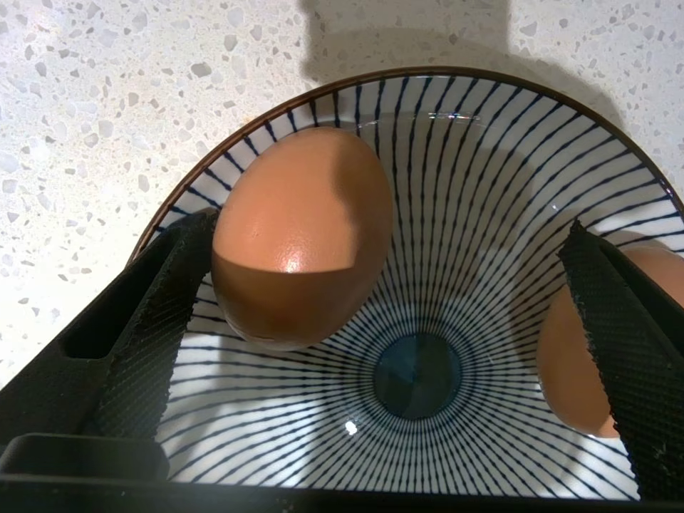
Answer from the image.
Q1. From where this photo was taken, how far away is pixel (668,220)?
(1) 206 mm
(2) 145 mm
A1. 2

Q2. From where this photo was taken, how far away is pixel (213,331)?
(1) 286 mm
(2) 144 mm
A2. 2

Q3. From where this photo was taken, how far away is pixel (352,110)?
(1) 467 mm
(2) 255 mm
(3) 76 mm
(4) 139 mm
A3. 4

